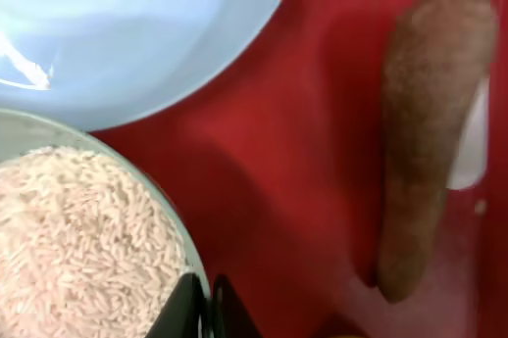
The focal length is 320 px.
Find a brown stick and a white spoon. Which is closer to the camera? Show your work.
Brown stick: pixel (429, 137), depth ~ 11.4 cm
White spoon: pixel (474, 137), depth ~ 14.1 cm
Depths: 11.4 < 14.1
Closer to the camera: brown stick
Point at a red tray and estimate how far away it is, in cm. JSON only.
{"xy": [286, 176], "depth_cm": 14.2}
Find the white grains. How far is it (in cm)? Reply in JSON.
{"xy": [60, 255], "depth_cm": 12.1}
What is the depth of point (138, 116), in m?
0.116
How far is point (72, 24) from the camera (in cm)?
11.6
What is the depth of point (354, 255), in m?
0.150
